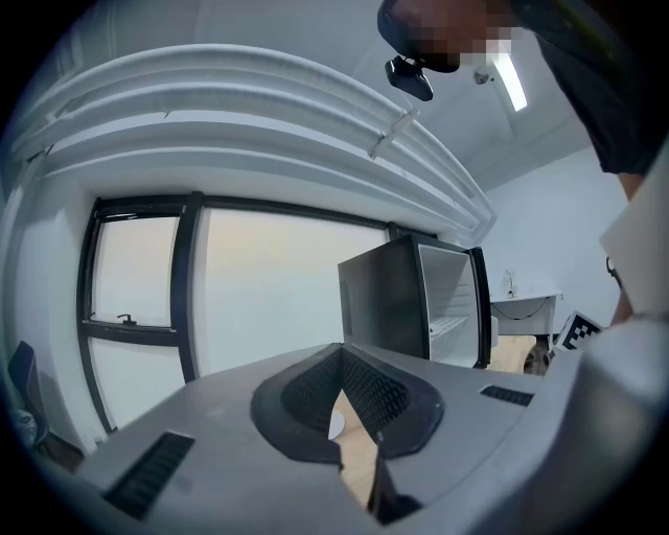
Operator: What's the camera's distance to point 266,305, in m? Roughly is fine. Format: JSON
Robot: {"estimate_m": 0.93}
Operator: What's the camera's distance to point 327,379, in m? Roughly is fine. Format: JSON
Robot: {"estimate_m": 0.09}
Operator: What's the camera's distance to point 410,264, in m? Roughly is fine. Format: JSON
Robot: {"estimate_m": 0.32}
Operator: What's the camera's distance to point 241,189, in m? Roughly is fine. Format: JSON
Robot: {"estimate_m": 0.85}
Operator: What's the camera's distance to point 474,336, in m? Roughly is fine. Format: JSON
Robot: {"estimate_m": 0.46}
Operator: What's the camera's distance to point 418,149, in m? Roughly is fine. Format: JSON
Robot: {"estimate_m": 0.89}
